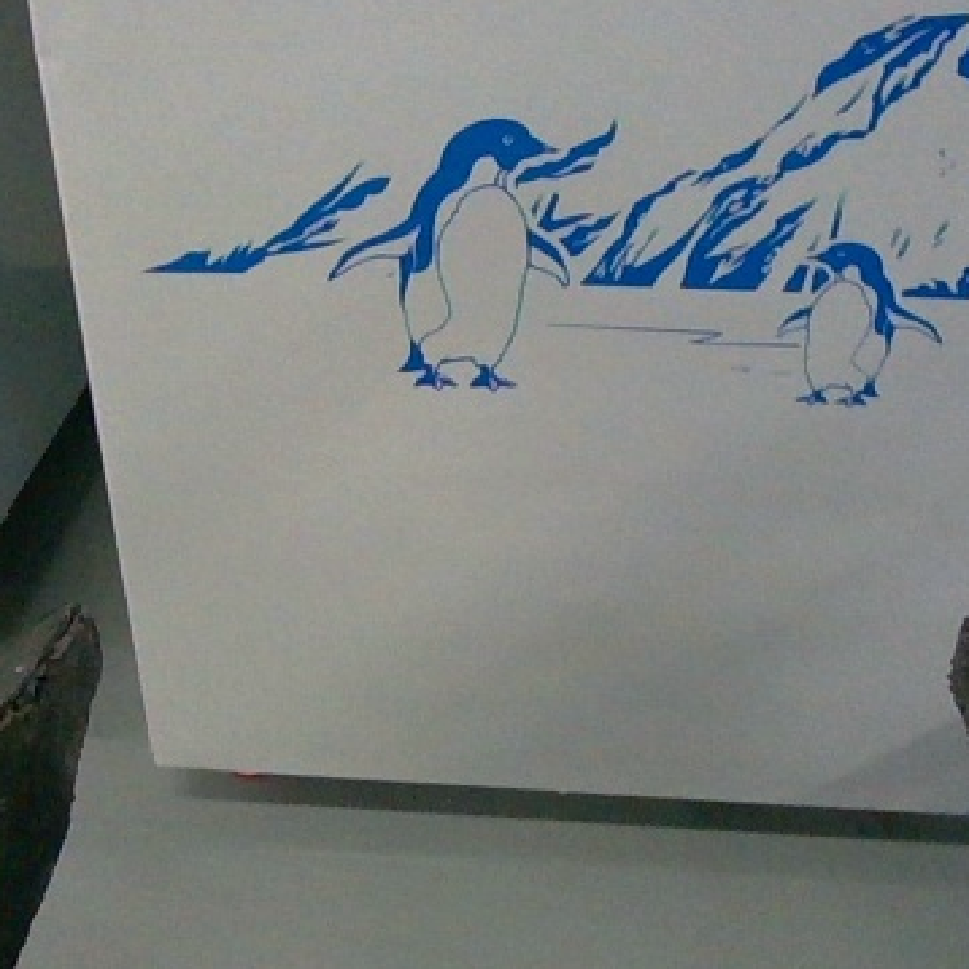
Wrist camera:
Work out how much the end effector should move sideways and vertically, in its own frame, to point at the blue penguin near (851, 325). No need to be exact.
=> 7 in to the right, 5 in down.
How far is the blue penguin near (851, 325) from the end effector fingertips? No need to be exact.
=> Roughly 16 in.
